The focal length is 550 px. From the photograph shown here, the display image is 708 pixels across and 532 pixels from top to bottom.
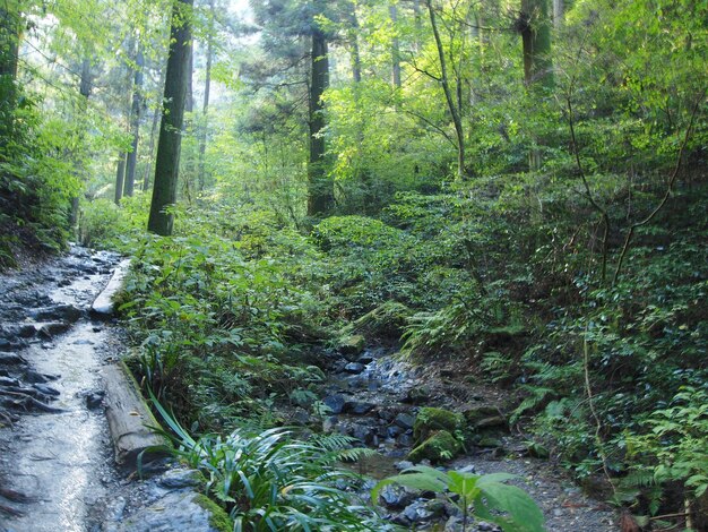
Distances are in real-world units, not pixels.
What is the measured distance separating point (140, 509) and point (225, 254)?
4.75m

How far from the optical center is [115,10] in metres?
9.66

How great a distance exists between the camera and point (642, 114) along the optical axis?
9.05 metres

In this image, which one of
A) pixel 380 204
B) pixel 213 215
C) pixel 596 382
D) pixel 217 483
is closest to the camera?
pixel 217 483

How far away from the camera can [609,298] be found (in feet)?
22.2

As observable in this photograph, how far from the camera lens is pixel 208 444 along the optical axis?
3.92 m

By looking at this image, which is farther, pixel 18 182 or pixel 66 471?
pixel 18 182

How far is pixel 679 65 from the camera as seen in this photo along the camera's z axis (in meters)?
6.75

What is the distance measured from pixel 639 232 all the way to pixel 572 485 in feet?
15.1

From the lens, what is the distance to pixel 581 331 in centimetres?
720

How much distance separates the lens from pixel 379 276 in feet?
39.2

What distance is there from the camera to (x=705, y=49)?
6.53 meters

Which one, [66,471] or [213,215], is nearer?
[66,471]

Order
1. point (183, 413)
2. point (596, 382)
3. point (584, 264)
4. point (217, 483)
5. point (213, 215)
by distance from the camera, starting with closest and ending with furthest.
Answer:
point (217, 483) → point (183, 413) → point (596, 382) → point (584, 264) → point (213, 215)

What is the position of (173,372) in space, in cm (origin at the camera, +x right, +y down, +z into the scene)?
(-164, 97, 495)

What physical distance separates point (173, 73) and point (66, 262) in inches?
177

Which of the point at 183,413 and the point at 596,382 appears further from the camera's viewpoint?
the point at 596,382

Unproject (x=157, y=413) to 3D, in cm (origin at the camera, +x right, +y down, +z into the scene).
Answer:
(-167, 125, 463)

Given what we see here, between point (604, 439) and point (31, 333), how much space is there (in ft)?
20.7

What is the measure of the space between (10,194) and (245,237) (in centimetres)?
479

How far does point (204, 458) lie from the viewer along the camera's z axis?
376 centimetres

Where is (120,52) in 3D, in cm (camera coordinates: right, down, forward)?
(-437, -399, 1020)

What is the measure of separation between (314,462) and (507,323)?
17.0ft
